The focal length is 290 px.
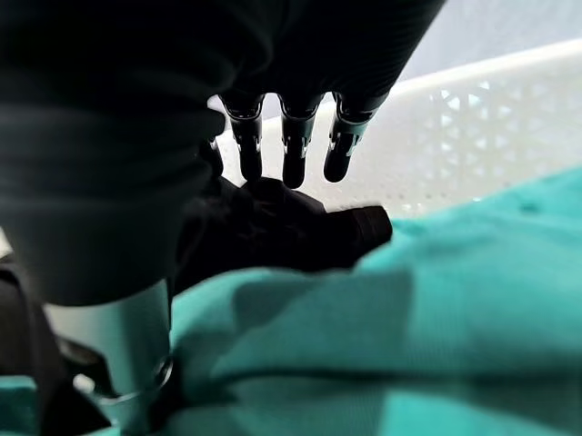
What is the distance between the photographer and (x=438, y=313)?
6.9 cm

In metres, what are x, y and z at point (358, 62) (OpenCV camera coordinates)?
(0.023, -0.048, 0.080)

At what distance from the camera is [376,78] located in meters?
0.089

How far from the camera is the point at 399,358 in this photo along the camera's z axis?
0.063 m

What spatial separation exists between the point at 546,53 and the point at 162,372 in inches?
11.28

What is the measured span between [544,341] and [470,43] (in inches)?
19.71

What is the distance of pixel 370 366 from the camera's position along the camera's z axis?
62 millimetres

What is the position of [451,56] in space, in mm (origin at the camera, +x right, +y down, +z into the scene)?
(253, -254, 410)

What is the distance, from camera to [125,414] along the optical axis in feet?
0.253

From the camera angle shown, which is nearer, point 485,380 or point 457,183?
point 485,380

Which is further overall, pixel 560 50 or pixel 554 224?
pixel 560 50

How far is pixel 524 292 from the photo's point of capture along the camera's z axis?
0.063 m

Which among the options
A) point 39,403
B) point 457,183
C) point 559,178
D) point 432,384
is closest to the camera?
point 432,384

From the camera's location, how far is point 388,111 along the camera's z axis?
26.3cm

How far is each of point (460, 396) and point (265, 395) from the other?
0.047 meters

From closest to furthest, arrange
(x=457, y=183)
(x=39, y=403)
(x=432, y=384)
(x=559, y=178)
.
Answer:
(x=432, y=384)
(x=39, y=403)
(x=559, y=178)
(x=457, y=183)

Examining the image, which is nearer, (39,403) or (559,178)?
(39,403)

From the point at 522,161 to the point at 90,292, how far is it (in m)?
0.289

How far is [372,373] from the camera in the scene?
0.061m

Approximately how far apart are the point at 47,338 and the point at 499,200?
182 mm

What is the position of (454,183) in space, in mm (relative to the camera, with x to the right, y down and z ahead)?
(157, -43, 252)

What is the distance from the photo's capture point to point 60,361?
0.096 metres
